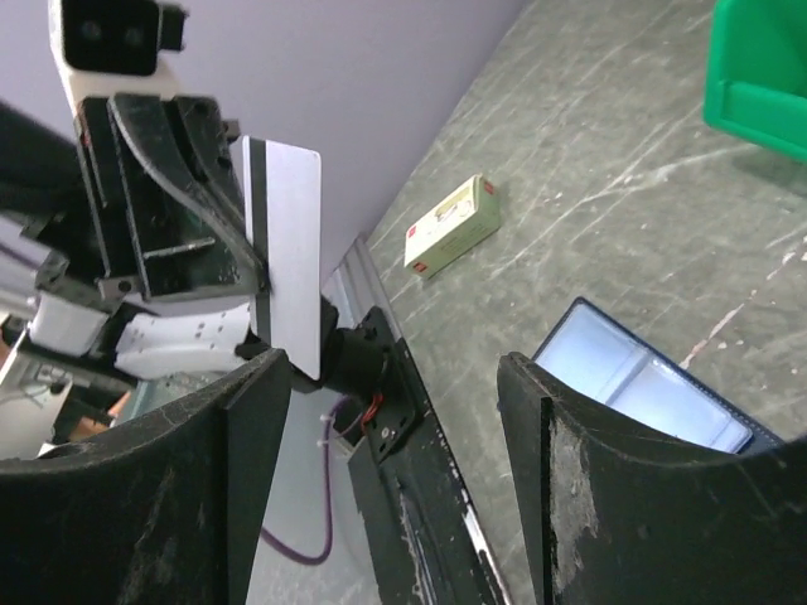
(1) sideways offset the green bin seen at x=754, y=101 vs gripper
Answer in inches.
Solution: right by 7.2 inches
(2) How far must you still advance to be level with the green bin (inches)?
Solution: about 6.4 inches
